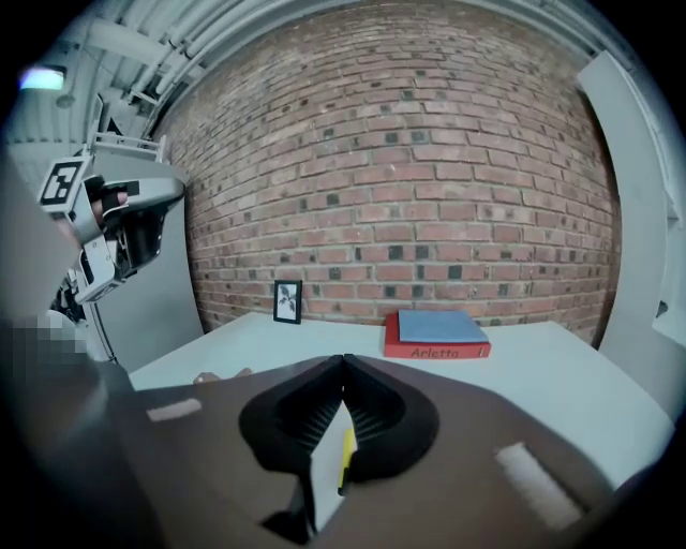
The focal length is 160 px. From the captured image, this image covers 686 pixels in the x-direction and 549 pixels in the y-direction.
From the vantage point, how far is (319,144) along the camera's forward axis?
0.451 metres

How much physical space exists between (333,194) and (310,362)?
0.490 m

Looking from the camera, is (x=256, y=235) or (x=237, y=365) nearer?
(x=237, y=365)

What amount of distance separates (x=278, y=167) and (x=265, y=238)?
0.876 ft

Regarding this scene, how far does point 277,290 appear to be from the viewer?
22.52 inches

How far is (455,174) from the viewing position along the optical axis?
37.4 centimetres

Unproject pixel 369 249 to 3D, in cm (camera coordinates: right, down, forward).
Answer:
(7.6, -7.6, 48.3)

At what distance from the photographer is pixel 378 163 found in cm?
42.3

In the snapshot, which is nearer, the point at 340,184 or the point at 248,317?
the point at 340,184

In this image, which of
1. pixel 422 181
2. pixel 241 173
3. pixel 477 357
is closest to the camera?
pixel 477 357

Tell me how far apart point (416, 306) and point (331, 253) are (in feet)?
1.035

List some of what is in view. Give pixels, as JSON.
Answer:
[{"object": "utility knife", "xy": [347, 457]}]

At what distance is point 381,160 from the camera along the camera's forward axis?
420 millimetres

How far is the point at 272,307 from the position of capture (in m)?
0.620

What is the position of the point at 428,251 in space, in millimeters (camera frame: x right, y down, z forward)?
(245, -67, 440)

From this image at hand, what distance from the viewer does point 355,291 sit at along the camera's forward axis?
0.518 metres

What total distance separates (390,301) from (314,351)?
270mm

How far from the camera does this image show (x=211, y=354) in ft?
1.152
